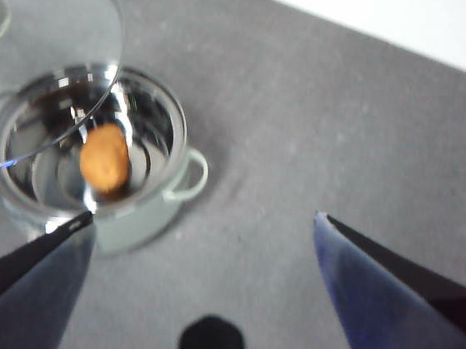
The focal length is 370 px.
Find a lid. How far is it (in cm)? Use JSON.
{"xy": [16, 57], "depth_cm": 70.1}
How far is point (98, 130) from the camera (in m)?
0.502
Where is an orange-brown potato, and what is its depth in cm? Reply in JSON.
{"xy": [103, 157], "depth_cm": 47.5}
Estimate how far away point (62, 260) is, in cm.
10.2
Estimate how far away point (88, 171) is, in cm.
47.6
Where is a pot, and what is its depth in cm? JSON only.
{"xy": [141, 216], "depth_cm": 43.7}
